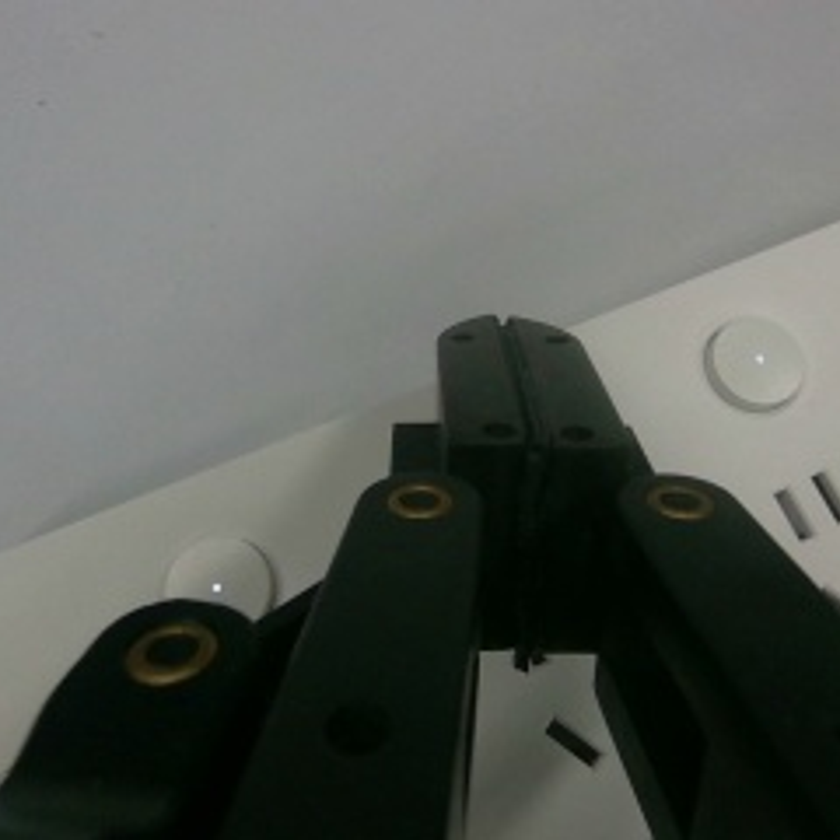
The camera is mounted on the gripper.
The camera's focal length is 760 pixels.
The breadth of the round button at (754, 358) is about 1.5 centimetres.
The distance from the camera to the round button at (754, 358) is 11.5 centimetres.
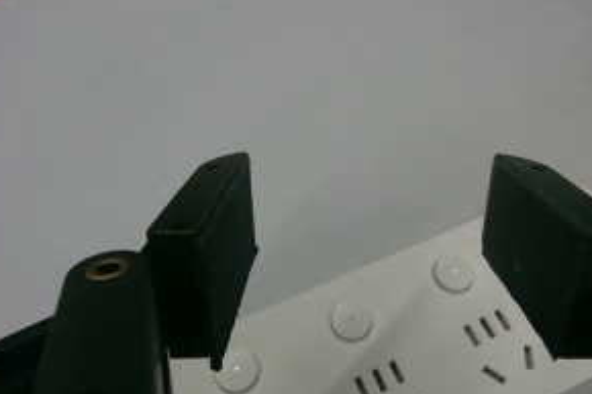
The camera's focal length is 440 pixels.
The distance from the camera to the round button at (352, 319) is 15.7 centimetres.
